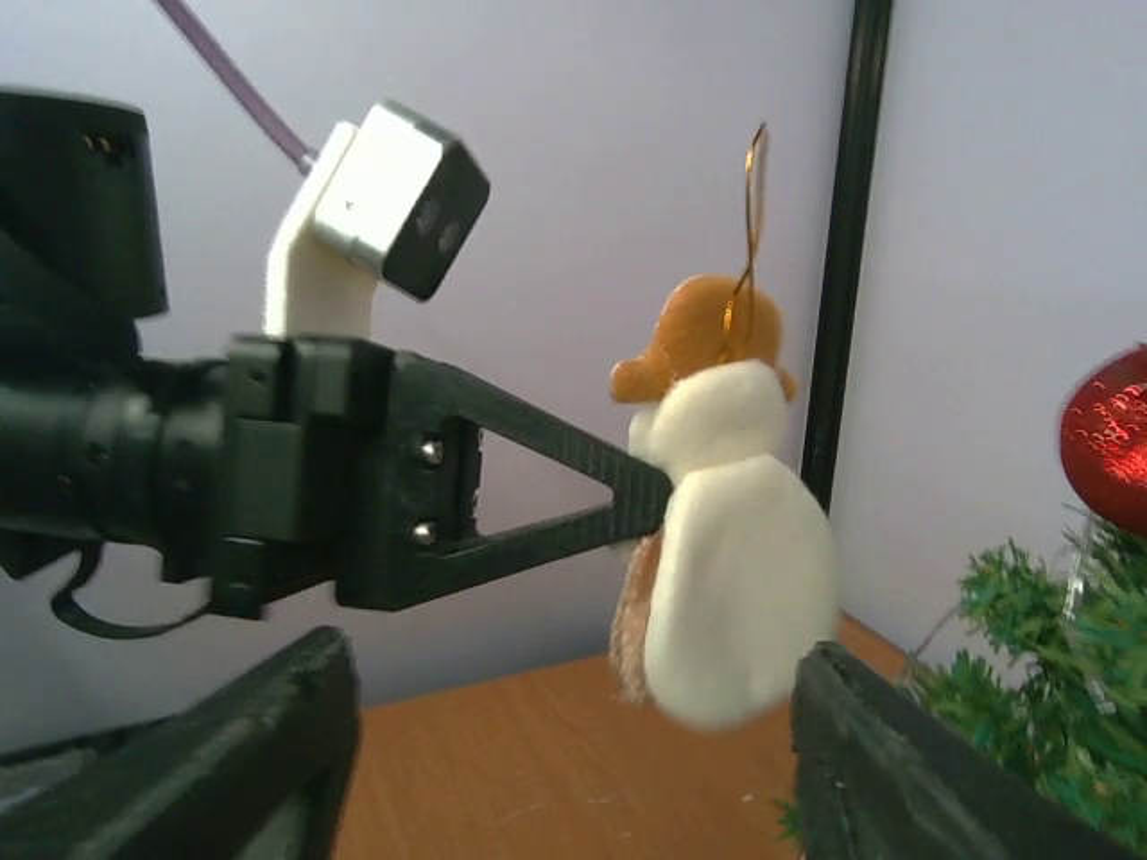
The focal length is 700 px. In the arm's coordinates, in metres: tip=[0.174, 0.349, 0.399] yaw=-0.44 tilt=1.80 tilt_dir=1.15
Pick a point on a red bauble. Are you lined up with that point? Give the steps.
Red bauble: pixel (1104, 416)
Spot straight below the gripper: below the image
Offset right in the image ≈ 0.124 m
Offset up in the image ≈ 0.081 m
Image right, in the arm's axes = (cos(yaw), sin(yaw)) = (cos(-0.44), sin(-0.44)) = (0.905, -0.426)
Image up, in the arm's axes = (-sin(yaw), cos(yaw)) = (0.426, 0.905)
Move = offset right · image right + offset up · image up = 0.124 · (0.905, -0.426) + 0.081 · (0.426, 0.905) = (0.147, 0.020) m
New position = tip + move = (0.174, 0.349) + (0.147, 0.020) = (0.321, 0.369) m
Distance to move = √(0.147² + 0.020²) = 0.148 m
Lined up (within 0.02 m)? 0.148 ≥ 0.02, so no
